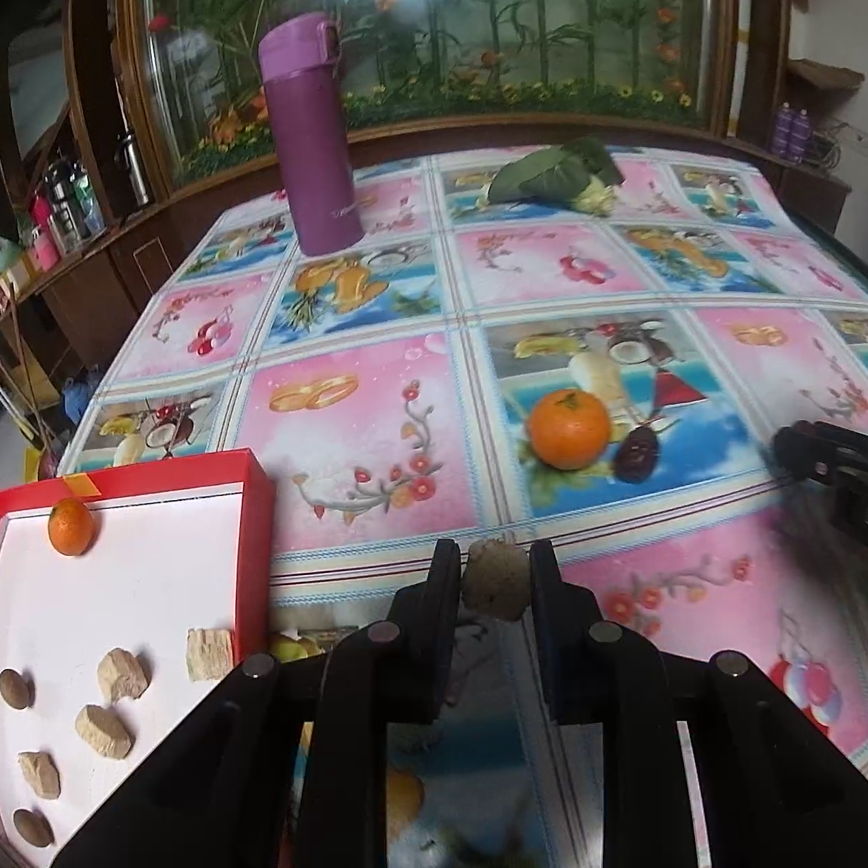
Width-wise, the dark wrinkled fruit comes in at 19 millimeters.
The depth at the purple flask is 243 millimeters.
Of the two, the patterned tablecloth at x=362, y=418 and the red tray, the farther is the patterned tablecloth.
